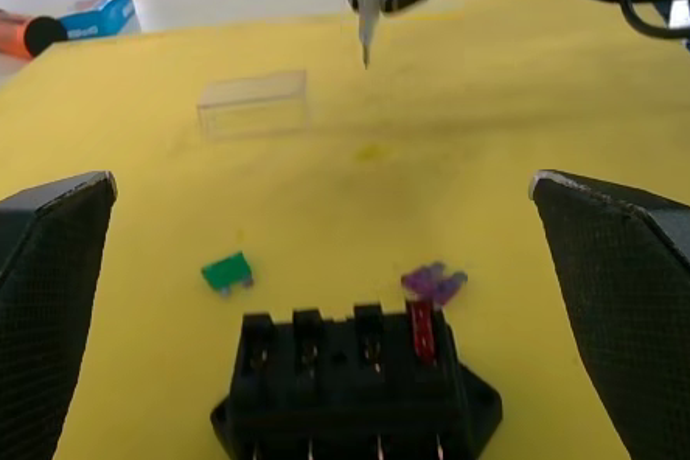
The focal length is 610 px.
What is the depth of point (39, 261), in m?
0.072
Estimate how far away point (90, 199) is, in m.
0.091
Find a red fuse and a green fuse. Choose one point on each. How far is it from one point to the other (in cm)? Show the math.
Red fuse: pixel (418, 311), depth ≈ 16.8 cm
Green fuse: pixel (229, 272), depth ≈ 24.8 cm
Offset across the image ≈ 5.7 cm
Depth offset = 24.8 - 16.8 = 8.0 cm
Distance = √(offset across the image² + depth offset²) = √(5.7² + 8.0²) = 9.8 cm
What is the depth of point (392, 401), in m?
0.153
